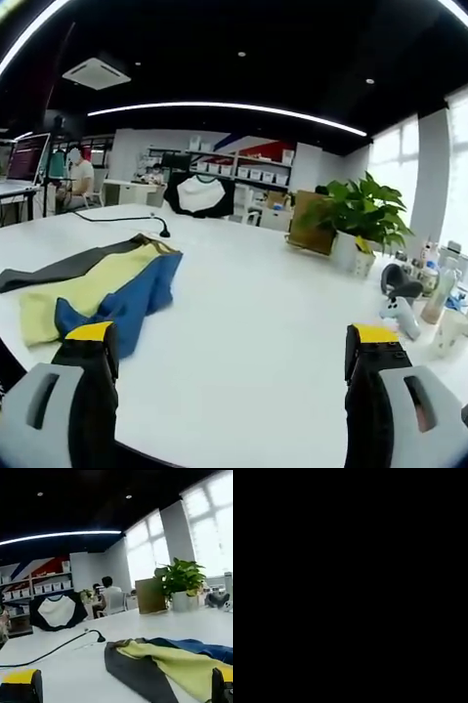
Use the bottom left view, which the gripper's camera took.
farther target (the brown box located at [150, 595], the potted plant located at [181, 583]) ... the brown box
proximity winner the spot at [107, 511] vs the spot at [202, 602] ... the spot at [202, 602]
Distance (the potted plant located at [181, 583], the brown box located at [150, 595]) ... 0.25 metres
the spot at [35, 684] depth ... 0.08 metres
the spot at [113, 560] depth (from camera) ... 5.39 metres
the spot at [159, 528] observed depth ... 3.33 metres
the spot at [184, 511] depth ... 2.57 metres
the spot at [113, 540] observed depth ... 5.12 metres
